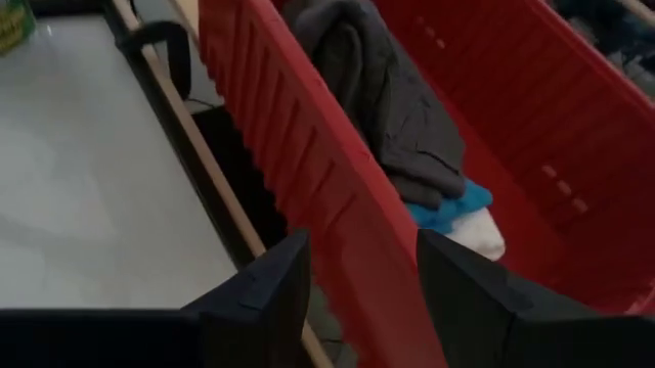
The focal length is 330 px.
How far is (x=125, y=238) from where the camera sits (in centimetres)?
36.0

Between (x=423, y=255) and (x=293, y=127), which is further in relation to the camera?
(x=293, y=127)

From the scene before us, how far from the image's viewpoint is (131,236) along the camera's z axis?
0.363m

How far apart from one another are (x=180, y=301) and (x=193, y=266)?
0.126 feet

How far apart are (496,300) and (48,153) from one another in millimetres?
480

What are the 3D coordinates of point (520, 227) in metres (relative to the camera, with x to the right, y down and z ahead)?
(0.233, 0.051, 0.403)

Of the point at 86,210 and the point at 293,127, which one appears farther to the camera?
the point at 86,210

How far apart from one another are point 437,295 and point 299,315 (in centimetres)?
3.9

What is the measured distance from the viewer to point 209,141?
0.441 metres

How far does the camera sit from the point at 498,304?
63mm

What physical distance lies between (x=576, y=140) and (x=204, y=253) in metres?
0.437

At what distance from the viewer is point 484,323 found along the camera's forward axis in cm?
6.8

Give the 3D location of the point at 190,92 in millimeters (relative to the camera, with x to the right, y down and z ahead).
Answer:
(-203, -136, 483)

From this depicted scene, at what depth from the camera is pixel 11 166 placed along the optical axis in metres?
0.360

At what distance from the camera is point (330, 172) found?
0.231 meters

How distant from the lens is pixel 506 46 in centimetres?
39.1

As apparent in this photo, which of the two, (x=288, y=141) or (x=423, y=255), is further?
(x=288, y=141)
